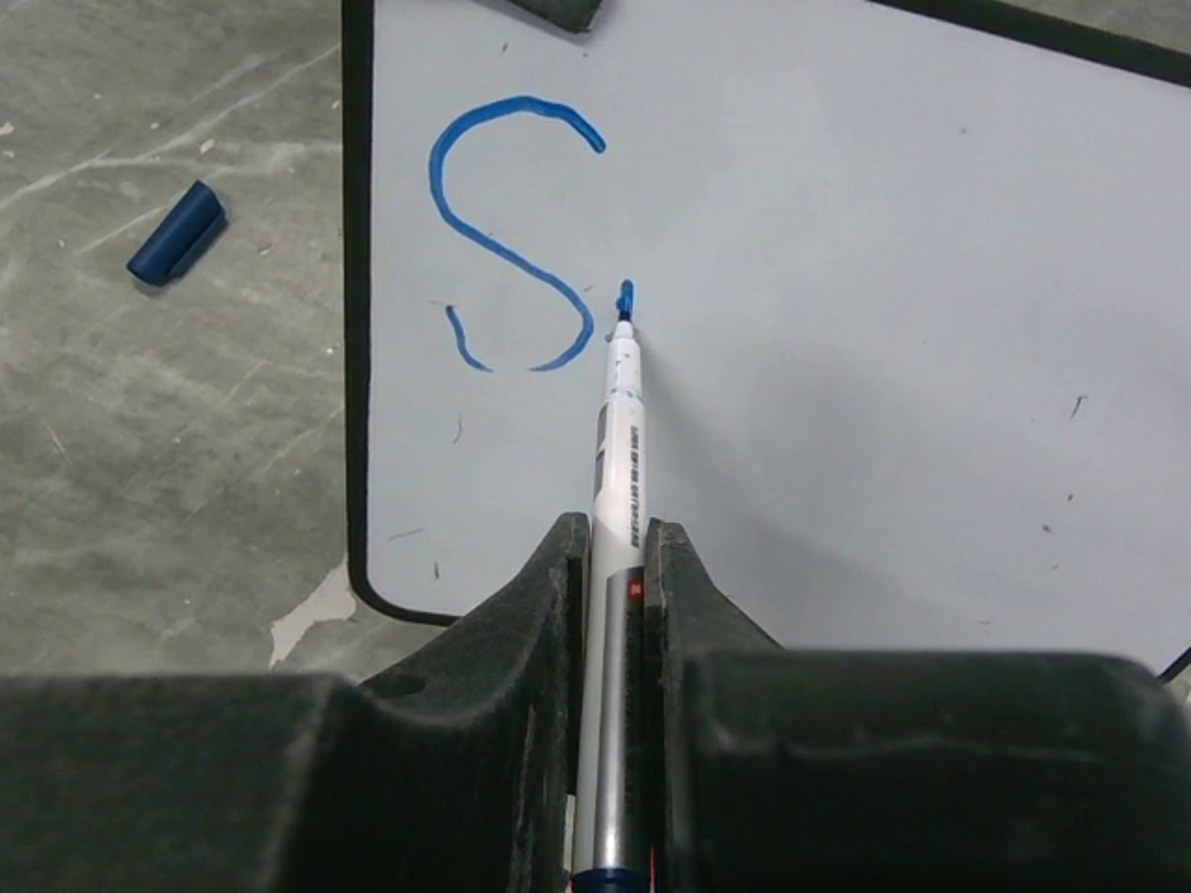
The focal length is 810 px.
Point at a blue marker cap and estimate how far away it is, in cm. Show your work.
Location: (192, 227)
Edges: (143, 281), (216, 197)
Size in the image = sqrt((216 - 143)**2 + (281 - 197)**2) = 111 px
Physical size ~ 4.1 cm
Distance from the camera = focal length * physical size / size in the image = 810 * 4.1 / 111 = 29.9 cm
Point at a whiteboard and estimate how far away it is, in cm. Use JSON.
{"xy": [1035, 307], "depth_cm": 20.4}
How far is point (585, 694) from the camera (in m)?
0.119
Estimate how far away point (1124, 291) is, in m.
0.202
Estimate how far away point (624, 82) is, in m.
0.164
